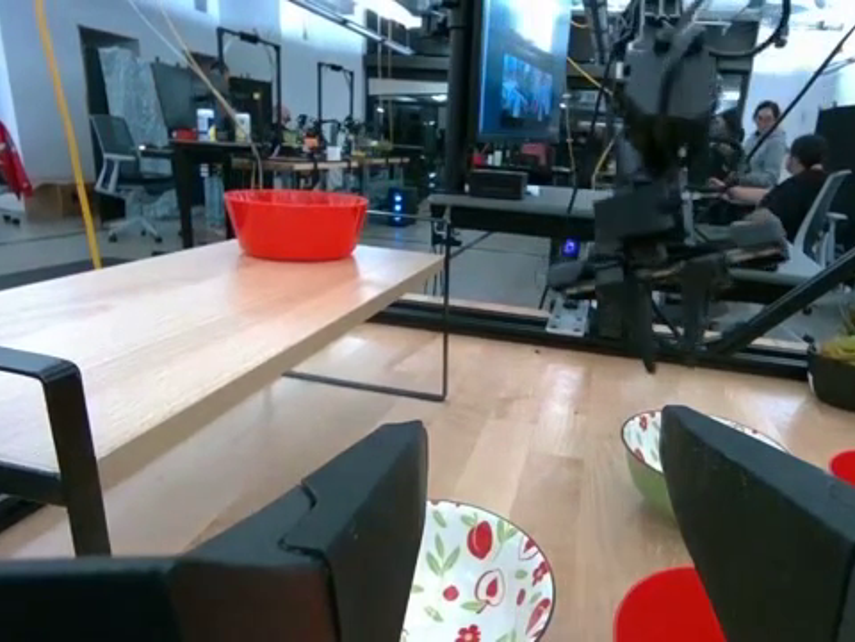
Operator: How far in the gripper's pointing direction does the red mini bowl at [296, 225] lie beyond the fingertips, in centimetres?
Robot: 34.6 cm
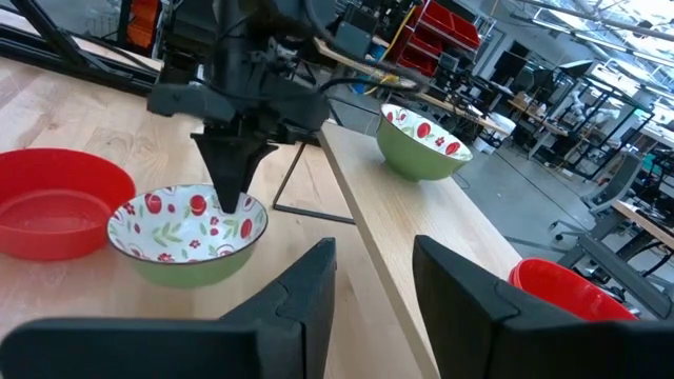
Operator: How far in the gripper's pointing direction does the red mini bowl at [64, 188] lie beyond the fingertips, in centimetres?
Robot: 22.9 cm
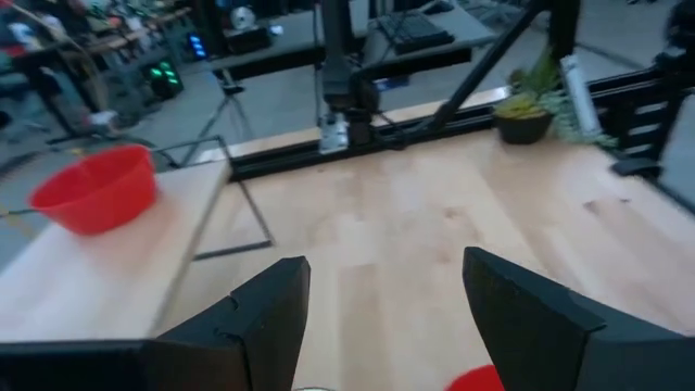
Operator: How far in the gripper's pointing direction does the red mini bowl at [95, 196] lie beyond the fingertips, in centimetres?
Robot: 20.0 cm
